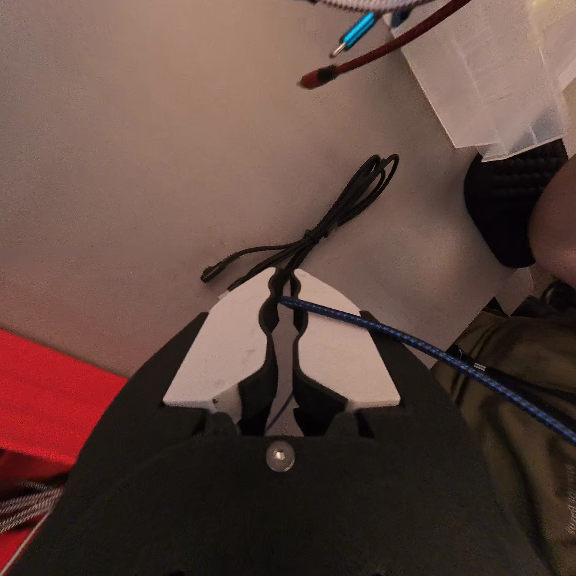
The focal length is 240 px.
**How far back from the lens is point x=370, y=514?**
About 4 cm.

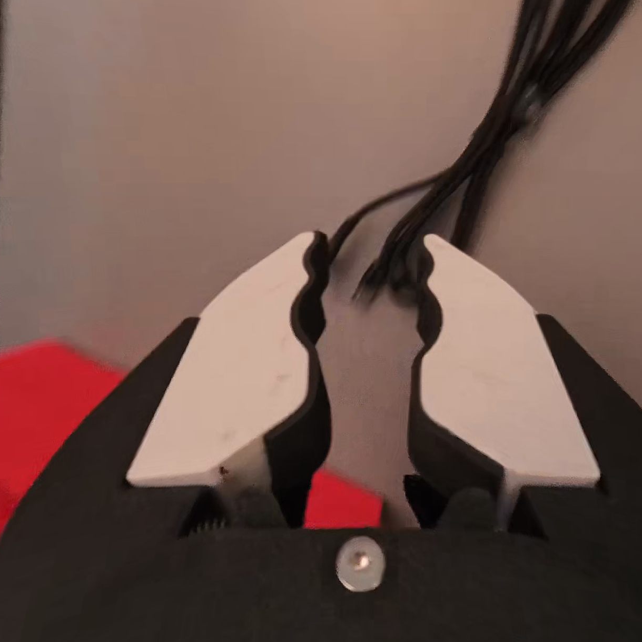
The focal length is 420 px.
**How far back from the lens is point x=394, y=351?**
About 25 cm.

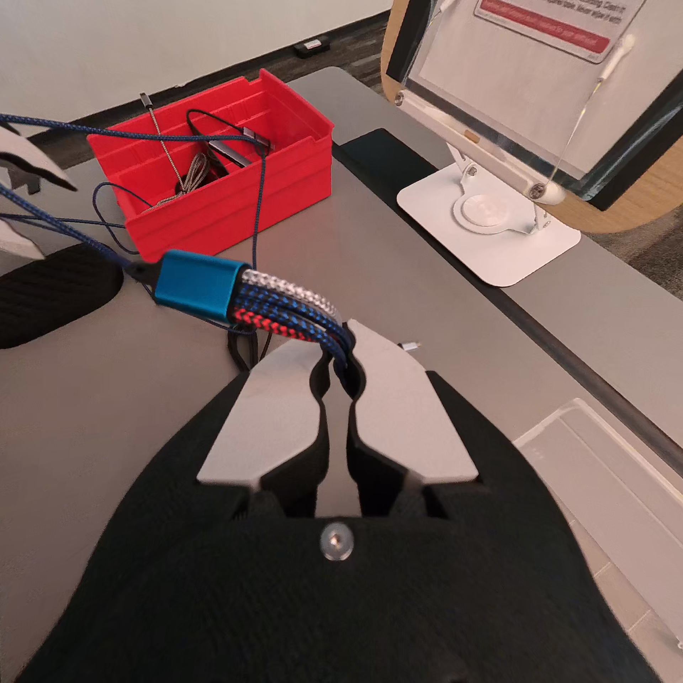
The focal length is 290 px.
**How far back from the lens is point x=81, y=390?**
About 34 cm.

